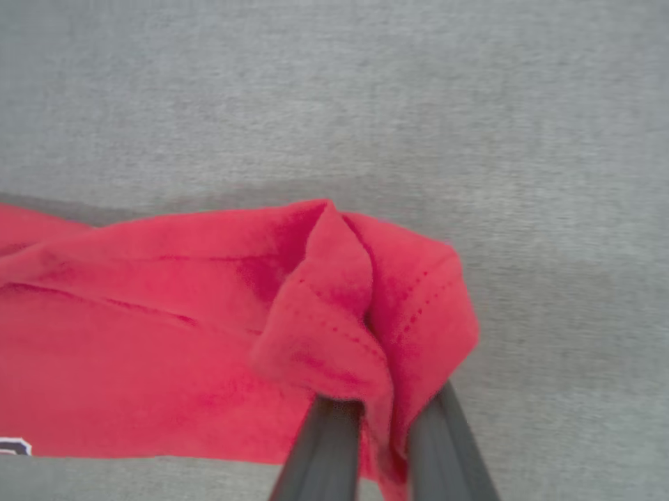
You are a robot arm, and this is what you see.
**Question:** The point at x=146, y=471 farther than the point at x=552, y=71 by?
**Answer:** Relative to the point at x=552, y=71, the point at x=146, y=471 is further back by 2.4 cm.

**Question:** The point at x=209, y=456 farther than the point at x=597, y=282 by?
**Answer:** Relative to the point at x=597, y=282, the point at x=209, y=456 is further back by 3.3 cm.

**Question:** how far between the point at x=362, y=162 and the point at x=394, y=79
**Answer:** From the point at x=362, y=162 to the point at x=394, y=79 it is 3.9 cm.

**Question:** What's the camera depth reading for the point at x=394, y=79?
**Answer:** The point at x=394, y=79 lies at roughly 15.0 cm from the camera.

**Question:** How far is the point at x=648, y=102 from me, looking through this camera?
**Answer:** Along the camera's viewing axis, the point at x=648, y=102 is 12.8 cm out.

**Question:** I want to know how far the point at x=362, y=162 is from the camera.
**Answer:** Looking through the camera, the point at x=362, y=162 is about 14.7 cm away.

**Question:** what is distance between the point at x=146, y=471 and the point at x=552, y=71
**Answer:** The segment joining the point at x=146, y=471 and the point at x=552, y=71 has a length of 25.4 cm.

